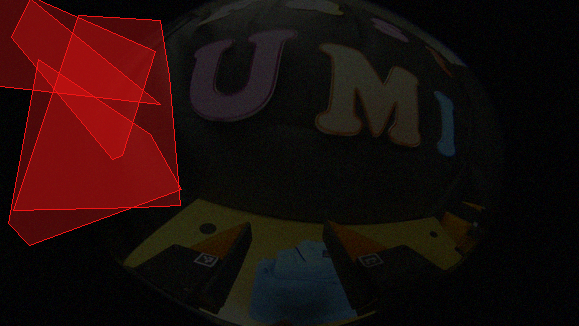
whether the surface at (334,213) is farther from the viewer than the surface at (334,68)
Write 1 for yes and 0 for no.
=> 1
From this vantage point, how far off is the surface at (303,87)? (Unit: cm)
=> 27.4
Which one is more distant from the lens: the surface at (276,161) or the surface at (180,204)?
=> surface at (180,204)
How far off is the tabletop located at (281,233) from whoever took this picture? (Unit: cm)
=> 36.9
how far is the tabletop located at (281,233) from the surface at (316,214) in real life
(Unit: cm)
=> 12.4
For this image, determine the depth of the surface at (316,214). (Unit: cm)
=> 40.6
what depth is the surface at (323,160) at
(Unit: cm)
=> 33.7
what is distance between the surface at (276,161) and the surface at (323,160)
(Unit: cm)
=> 11.3
